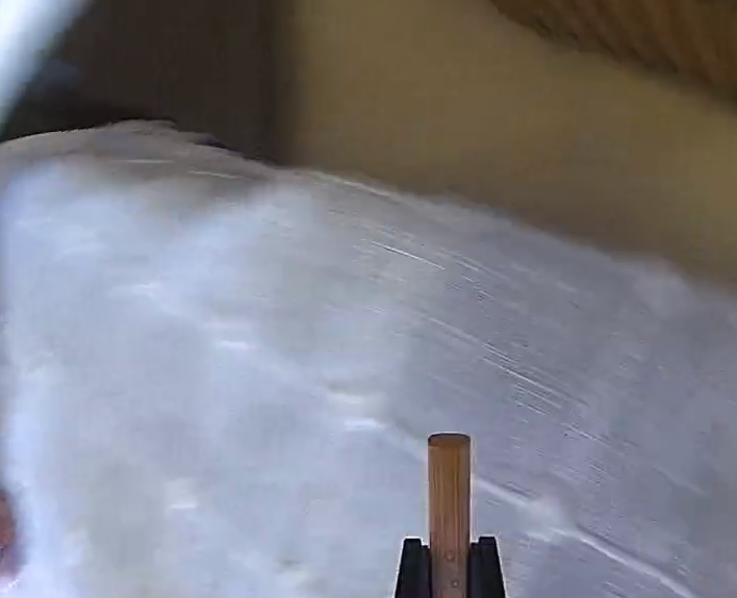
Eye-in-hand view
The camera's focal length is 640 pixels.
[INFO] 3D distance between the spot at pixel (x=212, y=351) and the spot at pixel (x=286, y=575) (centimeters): 10
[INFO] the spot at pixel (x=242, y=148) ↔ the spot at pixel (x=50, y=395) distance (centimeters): 35
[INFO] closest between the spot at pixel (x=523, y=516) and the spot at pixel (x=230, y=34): spot at pixel (x=523, y=516)
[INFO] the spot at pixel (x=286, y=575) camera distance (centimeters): 22
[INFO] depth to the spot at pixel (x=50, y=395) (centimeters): 33
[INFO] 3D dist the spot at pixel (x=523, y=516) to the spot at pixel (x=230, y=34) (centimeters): 58
